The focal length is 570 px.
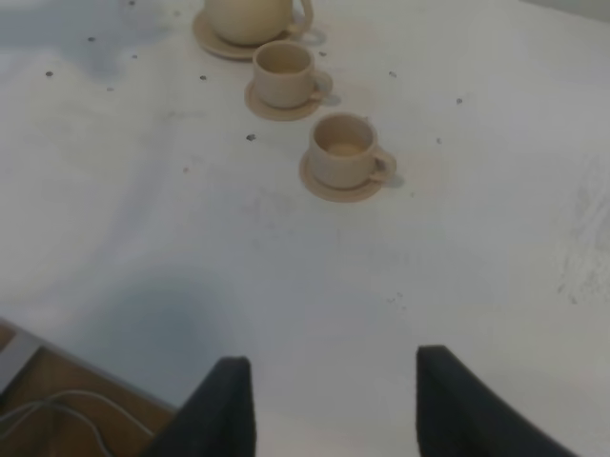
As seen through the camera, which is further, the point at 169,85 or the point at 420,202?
the point at 169,85

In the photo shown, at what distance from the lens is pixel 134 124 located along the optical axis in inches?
20.22

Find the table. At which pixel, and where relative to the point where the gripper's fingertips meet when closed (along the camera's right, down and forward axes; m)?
(287, 287), offset (-0.016, 0.008, 0.290)

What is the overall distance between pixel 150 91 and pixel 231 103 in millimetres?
78

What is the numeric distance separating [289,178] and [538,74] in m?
0.286

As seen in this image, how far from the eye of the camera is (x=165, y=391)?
1.178ft

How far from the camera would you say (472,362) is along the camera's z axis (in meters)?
0.376

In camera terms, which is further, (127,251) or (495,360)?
(127,251)

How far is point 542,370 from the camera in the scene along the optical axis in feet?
1.228

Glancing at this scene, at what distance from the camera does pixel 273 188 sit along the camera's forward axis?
0.469 m

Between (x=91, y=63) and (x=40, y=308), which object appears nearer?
(x=40, y=308)

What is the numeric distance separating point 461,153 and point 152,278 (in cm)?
28.0

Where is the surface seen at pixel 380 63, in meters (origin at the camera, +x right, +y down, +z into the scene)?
(0.078, -0.171, 0.582)

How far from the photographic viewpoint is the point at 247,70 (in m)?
0.564

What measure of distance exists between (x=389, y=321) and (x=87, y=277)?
0.704 feet

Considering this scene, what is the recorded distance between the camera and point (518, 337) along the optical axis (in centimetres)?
38.9

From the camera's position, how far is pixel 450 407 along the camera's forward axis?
0.092 metres

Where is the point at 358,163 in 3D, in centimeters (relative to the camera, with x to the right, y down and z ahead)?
(4.2, -5.3, 43.5)
